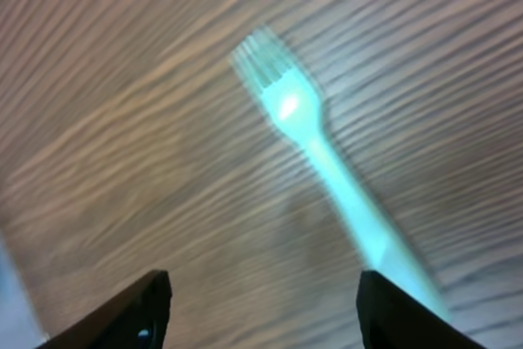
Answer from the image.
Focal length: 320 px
The gripper's remaining advance to be level with the green fork is 8.9 centimetres.
Centering the tool tip on the green fork calls for a sideways translation of 0.9 centimetres right.
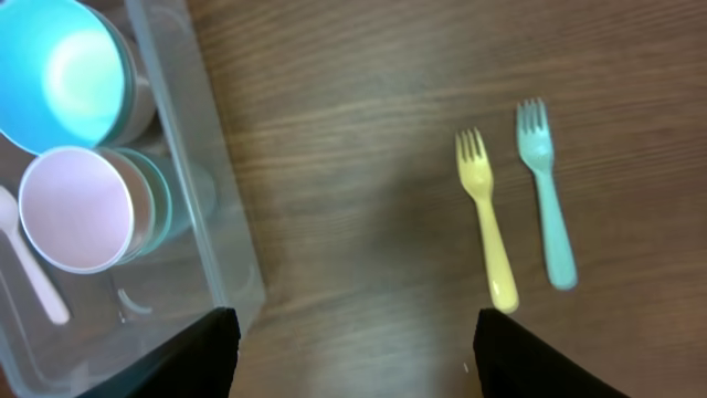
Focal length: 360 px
The gripper's remaining advance to be level with the pink cup seen at 77,211 is 12.0 centimetres.
Centering the tool tip on the container seen at 134,303 calls for a sideways translation of 22.2 centimetres left.
